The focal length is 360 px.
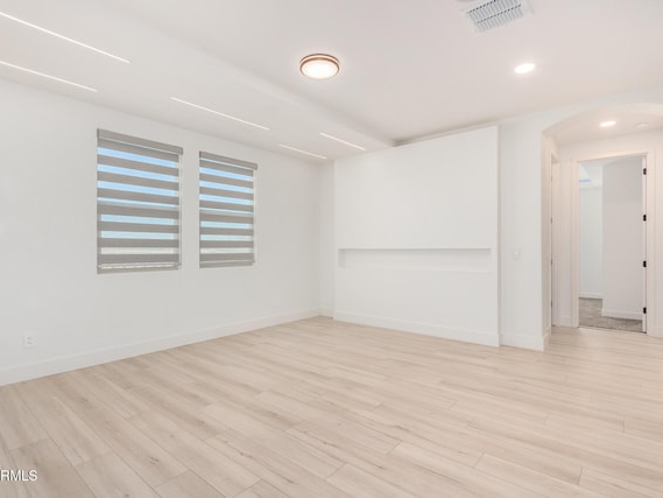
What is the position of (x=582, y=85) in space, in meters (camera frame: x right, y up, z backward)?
(2.60, 1.69, -3.73)

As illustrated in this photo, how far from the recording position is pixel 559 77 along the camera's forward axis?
3541mm

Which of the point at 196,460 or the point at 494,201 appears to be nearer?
the point at 196,460

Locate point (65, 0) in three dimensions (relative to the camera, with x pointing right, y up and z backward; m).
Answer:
(-1.66, 1.55, -2.21)

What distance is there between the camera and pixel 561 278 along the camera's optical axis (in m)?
5.85

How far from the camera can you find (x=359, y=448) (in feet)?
7.27

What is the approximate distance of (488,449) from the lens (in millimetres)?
2205

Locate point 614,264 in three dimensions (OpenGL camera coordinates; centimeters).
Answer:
(516, -28, -657)

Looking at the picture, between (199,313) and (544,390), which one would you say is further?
(199,313)

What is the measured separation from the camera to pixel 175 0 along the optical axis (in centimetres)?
238

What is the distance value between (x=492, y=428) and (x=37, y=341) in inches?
160

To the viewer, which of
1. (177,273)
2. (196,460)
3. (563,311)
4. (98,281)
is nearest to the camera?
(196,460)

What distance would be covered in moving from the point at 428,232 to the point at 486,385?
242 cm

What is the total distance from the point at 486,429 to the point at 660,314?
14.3 feet

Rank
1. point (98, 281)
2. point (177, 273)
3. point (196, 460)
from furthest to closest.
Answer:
point (177, 273) → point (98, 281) → point (196, 460)

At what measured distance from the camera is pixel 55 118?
3536 mm

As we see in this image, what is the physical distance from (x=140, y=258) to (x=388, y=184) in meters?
3.64

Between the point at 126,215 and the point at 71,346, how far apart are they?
4.90 ft

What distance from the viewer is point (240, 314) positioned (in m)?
5.32

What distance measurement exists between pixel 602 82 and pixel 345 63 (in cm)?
267

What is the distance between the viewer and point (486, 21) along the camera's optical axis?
2.64 m

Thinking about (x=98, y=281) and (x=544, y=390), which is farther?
(x=98, y=281)

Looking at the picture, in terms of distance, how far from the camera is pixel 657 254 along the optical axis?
4996mm
